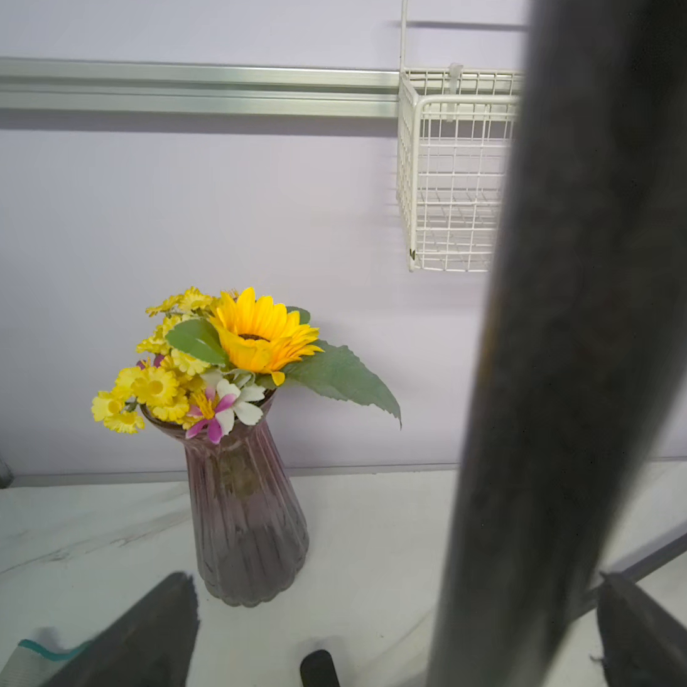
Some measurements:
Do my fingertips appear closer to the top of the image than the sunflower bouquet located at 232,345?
No.
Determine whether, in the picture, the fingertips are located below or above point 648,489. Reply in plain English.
In the picture, the fingertips are below point 648,489.
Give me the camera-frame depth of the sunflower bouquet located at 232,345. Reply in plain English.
Roughly 24.7 cm from the viewpoint.
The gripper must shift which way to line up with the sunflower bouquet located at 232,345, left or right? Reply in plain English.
Confirmed: left.
